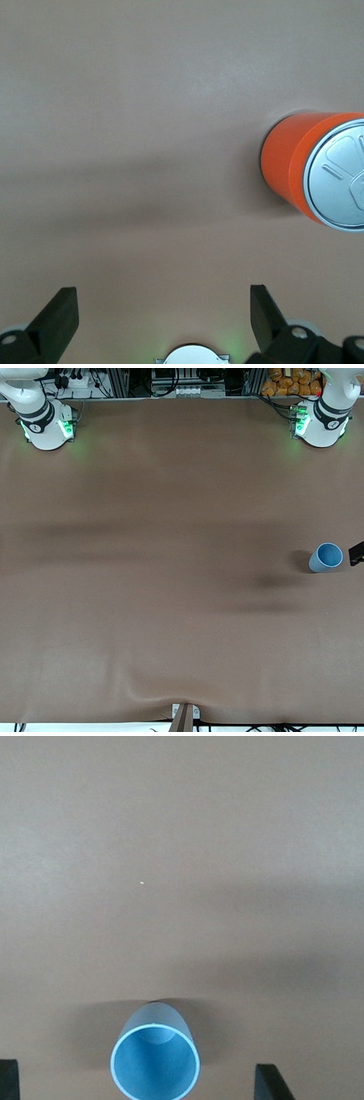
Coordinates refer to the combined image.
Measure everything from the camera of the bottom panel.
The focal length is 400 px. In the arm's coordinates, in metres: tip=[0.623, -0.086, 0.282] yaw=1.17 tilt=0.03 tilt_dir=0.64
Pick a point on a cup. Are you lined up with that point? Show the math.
Cup: pixel (154, 1068)
Spot straight below the gripper: (146, 962)
Offset right in the image: about 0.007 m
Offset up in the image: about -0.106 m
Image right, in the arm's axes = (cos(yaw), sin(yaw)) = (cos(1.17), sin(1.17)) = (0.390, 0.921)
Image up, in the arm's axes = (-sin(yaw), cos(yaw)) = (-0.921, 0.390)
Move = offset right * image right + offset up * image up = 0.007 * (0.390, 0.921) + (-0.106) * (-0.921, 0.390) = (0.100, -0.035) m
New position = tip + move = (0.623, -0.086) + (0.100, -0.035) = (0.723, -0.121) m
Length of the move = sqrt(0.100^2 + (-0.035)^2) = 0.106 m
Lined up (within 0.02 m)? 0.106 >= 0.02, so no
